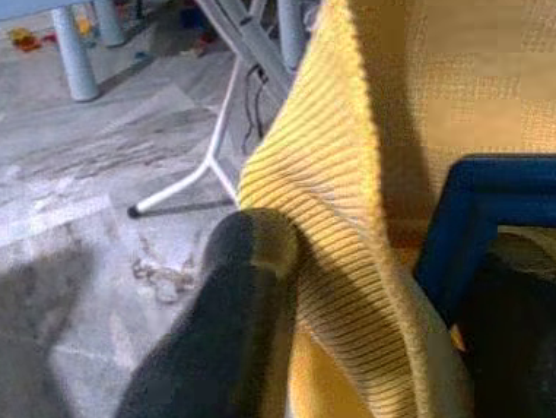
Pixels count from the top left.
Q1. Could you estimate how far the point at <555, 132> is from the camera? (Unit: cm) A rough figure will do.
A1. The depth is 9 centimetres.

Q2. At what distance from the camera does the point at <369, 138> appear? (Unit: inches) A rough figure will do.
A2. I'd estimate 3 inches.

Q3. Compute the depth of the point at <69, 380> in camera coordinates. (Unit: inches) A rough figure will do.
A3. Around 39 inches.

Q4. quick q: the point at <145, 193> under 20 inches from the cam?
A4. no

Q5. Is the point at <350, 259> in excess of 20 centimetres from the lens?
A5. no

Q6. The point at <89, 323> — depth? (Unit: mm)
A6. Close to 1084 millimetres.

